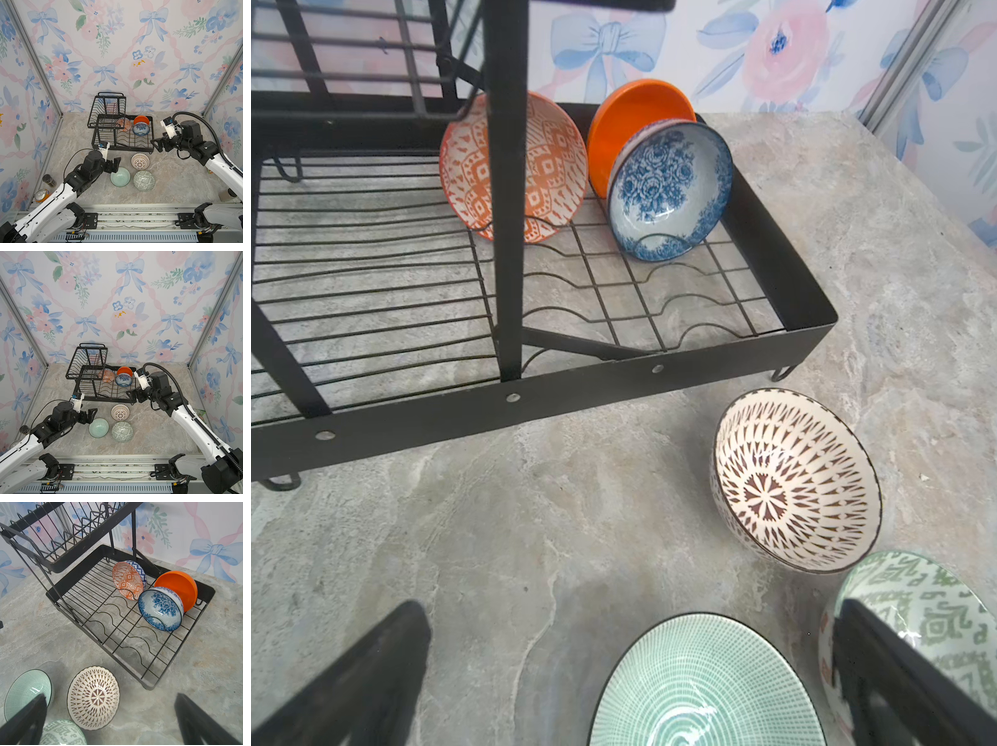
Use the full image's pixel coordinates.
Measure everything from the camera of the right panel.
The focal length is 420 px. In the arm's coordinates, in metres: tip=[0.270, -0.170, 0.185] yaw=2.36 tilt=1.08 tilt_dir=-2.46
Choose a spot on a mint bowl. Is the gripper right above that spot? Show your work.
Mint bowl: at (702, 684)
Where the gripper would land: (565, 662)
Offset right in the image ≈ 0.075 m
Offset up in the image ≈ -0.010 m
Image right, in the arm's axes = (cos(yaw), sin(yaw)) = (cos(2.36), sin(2.36)) = (-0.710, 0.704)
Image up, in the arm's axes = (-sin(yaw), cos(yaw)) = (-0.704, -0.710)
Move = offset right × image right + offset up × image up = 0.075 × (-0.710, 0.704) + (-0.010) × (-0.704, -0.710) = (-0.046, 0.060) m
New position = tip + move = (0.270, -0.170) + (-0.046, 0.060) = (0.224, -0.110) m
Distance to move = √((-0.046)² + 0.060²) = 0.076 m
Lined up (within 0.02 m)? 0.076 ≥ 0.02, so no
